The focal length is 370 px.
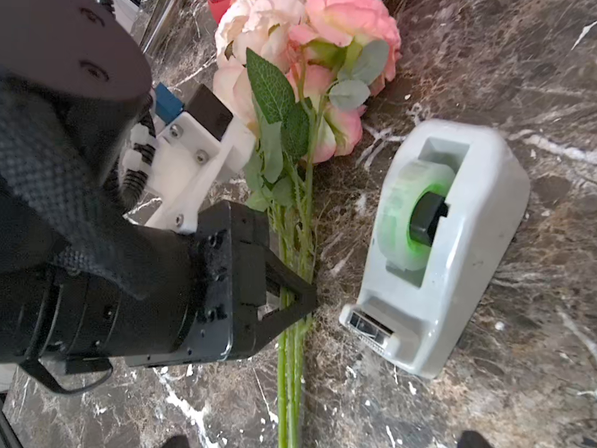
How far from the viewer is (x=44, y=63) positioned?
8.2 centimetres

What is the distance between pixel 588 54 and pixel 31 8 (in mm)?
239

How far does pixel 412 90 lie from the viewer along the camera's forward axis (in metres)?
0.256

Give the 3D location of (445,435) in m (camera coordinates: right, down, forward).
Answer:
(0.076, 0.101, 0.178)

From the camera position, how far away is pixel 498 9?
23.1cm

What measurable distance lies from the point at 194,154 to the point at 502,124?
7.01 inches

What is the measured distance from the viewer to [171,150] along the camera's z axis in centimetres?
20.8

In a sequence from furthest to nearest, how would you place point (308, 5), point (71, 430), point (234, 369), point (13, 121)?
point (71, 430), point (234, 369), point (308, 5), point (13, 121)

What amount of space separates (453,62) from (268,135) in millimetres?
131

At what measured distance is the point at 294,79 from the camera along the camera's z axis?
24.3cm

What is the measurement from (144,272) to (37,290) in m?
0.054

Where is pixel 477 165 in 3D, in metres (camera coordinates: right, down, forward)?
(0.080, -0.024, 0.160)

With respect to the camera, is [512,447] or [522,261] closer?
[512,447]

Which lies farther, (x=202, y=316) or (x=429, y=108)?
(x=429, y=108)

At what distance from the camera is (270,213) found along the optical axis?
10.95 inches

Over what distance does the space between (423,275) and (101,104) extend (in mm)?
147

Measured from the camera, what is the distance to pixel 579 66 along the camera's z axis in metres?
0.189

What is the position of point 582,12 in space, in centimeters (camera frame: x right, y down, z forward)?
(15.7, -10.8, 19.7)

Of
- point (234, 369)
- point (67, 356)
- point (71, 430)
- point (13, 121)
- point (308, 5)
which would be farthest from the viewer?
point (71, 430)

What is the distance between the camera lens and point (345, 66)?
0.778 feet

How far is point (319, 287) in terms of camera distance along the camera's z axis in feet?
0.848

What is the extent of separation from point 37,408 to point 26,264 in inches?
20.86

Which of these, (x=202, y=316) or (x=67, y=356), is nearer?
(x=67, y=356)
